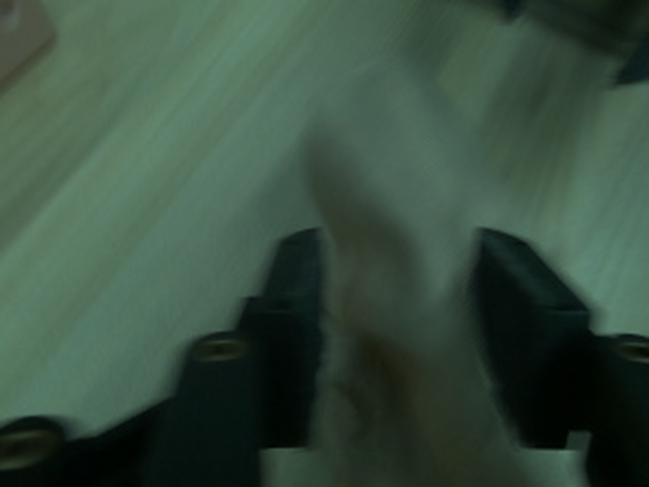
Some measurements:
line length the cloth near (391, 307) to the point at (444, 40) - 0.125 m
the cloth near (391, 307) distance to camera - 0.114 m
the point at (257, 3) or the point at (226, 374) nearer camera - the point at (226, 374)
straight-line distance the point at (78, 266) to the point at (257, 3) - 0.119 m
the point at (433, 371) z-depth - 0.105 m
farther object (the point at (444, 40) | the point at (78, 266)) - the point at (444, 40)
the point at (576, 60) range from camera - 0.188 m
